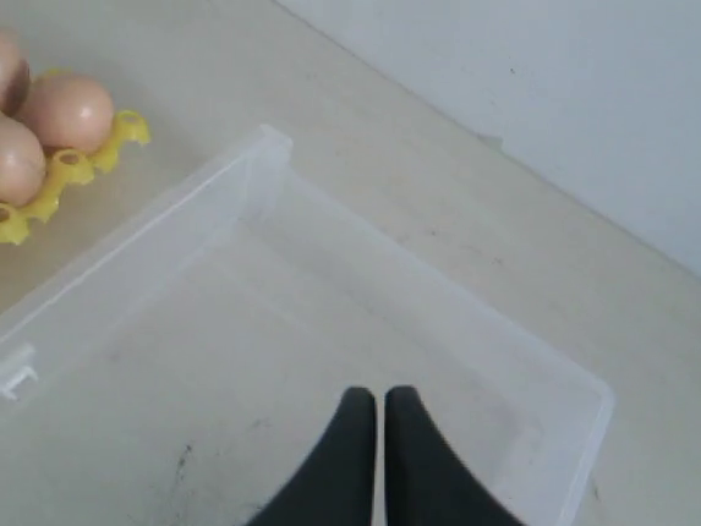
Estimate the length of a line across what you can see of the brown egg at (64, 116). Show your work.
Physical size ≈ 4.3 cm
Edge pixels: (62, 147), (69, 74)
Size in pixels = √((69 - 62)² + (147 - 74)²) = 73 px
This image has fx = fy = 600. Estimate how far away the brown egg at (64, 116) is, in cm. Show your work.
Distance = focal length · physical size / size in pixels = 600 · 4.3 / 73 = 35.3 cm
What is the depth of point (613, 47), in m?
0.398
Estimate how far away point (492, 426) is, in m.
0.350
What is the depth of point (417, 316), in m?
0.373
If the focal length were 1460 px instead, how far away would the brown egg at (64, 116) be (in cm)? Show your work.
Distance = focal length · physical size / size in pixels = 1460 · 4.3 / 73 = 86.0 cm
